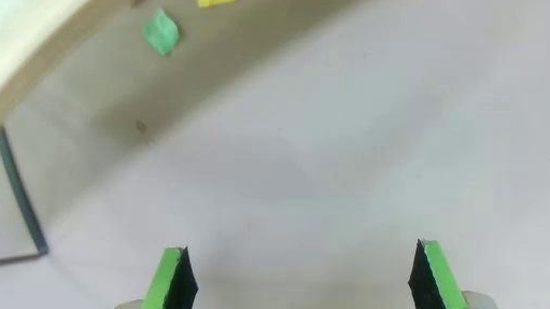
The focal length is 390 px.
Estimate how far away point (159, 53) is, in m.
0.243
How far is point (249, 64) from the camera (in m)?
0.237
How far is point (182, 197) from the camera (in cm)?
23.6
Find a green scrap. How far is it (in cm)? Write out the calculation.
Position in the image: (160, 32)
Opposite edges: (150, 45), (175, 20)
Span in the image = sqrt((175 - 150)^2 + (45 - 20)^2) = 35 px
Actual span ≈ 2.3 cm
Depth = focal length * actual span / span in the image = 390 * 2.3 / 35 = 25.6 cm
